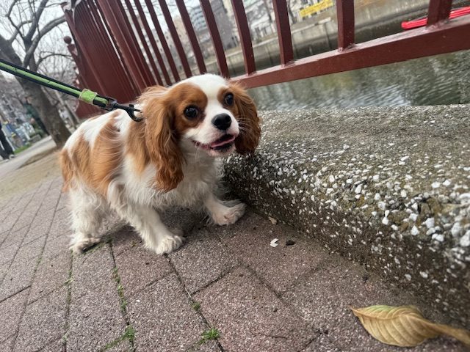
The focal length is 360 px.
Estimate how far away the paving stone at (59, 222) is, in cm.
92.5
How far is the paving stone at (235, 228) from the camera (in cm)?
59.1
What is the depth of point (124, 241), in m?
0.69
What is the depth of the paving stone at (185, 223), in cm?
70.7
